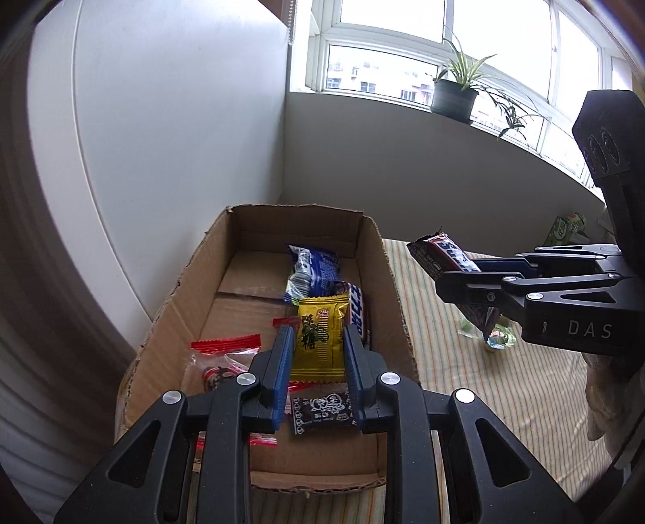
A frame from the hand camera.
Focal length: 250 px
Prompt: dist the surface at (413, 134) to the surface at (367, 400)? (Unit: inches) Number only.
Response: 28.2

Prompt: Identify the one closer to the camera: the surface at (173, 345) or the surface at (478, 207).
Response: surface at (173, 345)

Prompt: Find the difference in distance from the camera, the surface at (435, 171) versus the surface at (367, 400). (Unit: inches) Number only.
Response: 22.8

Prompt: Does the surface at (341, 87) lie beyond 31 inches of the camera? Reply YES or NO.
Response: YES

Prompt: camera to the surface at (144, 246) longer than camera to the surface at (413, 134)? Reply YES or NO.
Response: NO

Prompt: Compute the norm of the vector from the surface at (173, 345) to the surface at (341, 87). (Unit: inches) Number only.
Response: 57.4

